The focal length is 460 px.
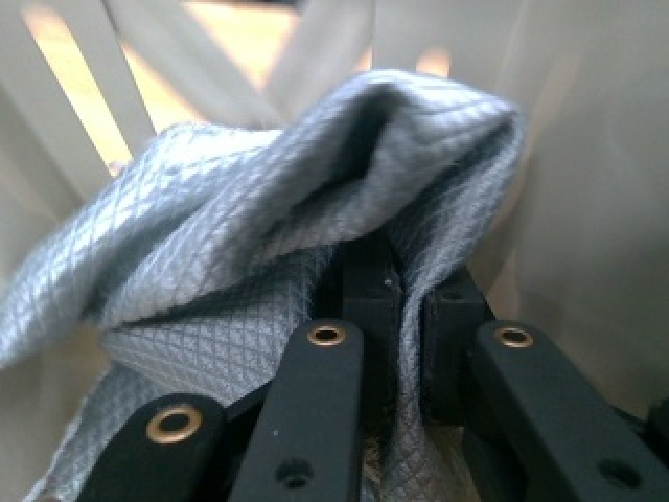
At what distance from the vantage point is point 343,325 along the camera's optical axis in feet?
0.25

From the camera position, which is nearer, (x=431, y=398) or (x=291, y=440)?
(x=291, y=440)

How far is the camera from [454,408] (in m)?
0.08

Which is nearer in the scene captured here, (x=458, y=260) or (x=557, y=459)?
(x=557, y=459)

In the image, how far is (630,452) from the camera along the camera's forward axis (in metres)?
0.05

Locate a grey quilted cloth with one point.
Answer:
[260,229]

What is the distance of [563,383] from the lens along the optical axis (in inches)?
2.36

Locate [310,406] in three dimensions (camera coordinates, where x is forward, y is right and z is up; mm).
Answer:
(58, -3, -20)

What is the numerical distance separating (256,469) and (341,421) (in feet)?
0.04

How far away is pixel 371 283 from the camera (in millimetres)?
83

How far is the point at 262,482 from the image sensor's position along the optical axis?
0.05 meters

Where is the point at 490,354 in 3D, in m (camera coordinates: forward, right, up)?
(0.067, 0.023, -0.016)

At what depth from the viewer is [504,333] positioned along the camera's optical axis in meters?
0.07

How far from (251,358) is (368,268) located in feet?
0.10

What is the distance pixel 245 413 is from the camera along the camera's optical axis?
67mm

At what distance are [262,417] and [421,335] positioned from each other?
3.7cm

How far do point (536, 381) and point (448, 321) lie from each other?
0.76 inches
